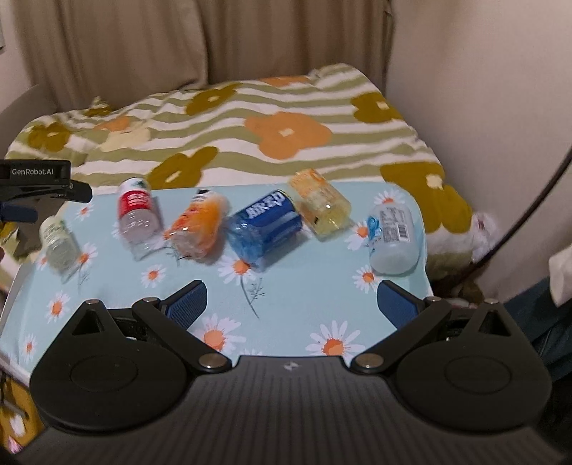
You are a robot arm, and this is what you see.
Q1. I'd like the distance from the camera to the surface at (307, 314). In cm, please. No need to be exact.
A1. 29cm.

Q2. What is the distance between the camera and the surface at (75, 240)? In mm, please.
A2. 371mm.

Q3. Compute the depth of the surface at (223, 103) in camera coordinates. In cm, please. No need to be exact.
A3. 98cm.

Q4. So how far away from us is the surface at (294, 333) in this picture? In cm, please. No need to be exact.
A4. 28cm.

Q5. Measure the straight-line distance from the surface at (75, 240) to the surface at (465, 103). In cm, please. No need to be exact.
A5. 110cm.

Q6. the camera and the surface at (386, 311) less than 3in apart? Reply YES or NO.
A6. NO.

